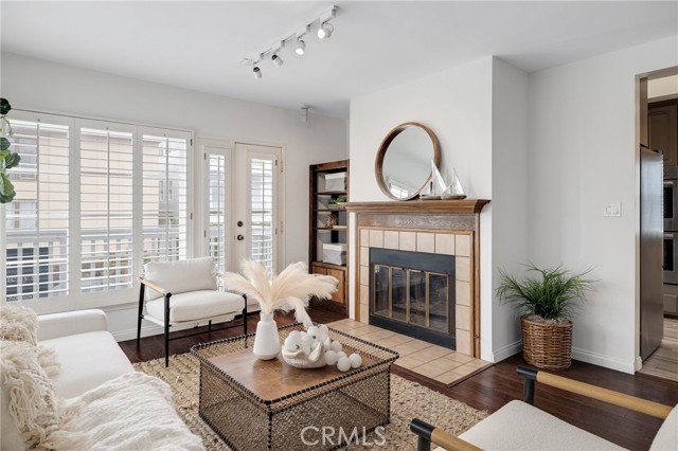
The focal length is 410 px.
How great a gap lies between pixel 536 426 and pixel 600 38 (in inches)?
110

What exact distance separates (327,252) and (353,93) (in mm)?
1922

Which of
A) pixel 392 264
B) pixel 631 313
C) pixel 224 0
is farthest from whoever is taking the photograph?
pixel 392 264

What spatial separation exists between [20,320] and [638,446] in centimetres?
305

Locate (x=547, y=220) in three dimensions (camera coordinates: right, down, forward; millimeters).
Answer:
(1826, -42, 3559)

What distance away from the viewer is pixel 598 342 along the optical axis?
328 centimetres

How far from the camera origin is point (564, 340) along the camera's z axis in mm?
3131

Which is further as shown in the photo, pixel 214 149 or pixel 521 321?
pixel 214 149

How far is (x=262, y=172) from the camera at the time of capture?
482 centimetres

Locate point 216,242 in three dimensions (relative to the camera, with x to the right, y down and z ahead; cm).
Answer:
(-134, 19, 444)

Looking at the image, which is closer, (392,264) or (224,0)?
(224,0)

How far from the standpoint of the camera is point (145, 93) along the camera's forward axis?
3.94m

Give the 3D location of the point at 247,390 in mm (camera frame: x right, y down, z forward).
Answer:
(-424, 762, 1876)

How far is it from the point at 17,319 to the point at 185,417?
3.43ft

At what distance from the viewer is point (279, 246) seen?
4988 mm

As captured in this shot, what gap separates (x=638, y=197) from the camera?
3.15 meters

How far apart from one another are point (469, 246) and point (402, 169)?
104 centimetres

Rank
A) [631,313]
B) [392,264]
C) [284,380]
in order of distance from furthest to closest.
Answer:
[392,264] > [631,313] > [284,380]

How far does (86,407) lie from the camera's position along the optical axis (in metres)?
1.53

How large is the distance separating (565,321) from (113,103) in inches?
171

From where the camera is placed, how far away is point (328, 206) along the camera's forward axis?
5.24 metres

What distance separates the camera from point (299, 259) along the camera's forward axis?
17.0ft

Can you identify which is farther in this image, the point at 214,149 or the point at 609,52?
the point at 214,149
